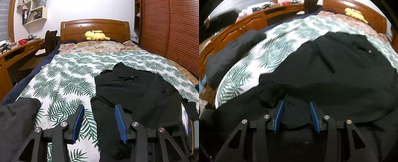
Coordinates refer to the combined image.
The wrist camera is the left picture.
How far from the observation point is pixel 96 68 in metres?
0.647

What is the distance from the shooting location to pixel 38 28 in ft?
4.724

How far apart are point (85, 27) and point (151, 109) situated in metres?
1.807

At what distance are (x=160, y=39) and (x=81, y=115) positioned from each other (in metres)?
1.433

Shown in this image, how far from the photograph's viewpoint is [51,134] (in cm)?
6.3

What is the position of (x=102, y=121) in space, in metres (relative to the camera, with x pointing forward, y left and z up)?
(0.251, -0.010, -0.119)

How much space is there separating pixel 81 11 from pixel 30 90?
1.829 meters

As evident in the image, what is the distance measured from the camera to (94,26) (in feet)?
5.235

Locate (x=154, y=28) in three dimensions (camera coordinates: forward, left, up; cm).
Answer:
(108.0, -86.9, 85.2)

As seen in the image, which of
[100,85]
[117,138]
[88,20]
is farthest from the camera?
[88,20]

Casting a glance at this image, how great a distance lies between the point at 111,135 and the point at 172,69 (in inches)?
28.97

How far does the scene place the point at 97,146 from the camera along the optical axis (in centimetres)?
19.8

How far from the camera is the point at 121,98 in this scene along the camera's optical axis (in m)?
0.346

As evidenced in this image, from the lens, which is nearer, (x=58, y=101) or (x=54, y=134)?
(x=54, y=134)

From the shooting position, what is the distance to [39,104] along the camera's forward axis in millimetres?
286

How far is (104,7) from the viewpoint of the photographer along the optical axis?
57.75 inches

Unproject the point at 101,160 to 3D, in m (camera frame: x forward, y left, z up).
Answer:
(0.148, -0.004, -0.178)

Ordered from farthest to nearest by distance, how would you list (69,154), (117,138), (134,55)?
(134,55) > (117,138) > (69,154)

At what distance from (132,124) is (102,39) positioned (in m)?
1.668

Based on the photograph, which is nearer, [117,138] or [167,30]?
[117,138]

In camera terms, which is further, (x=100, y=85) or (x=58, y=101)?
(x=100, y=85)

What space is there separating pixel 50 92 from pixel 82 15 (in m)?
1.819

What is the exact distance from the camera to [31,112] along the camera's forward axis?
0.710 feet
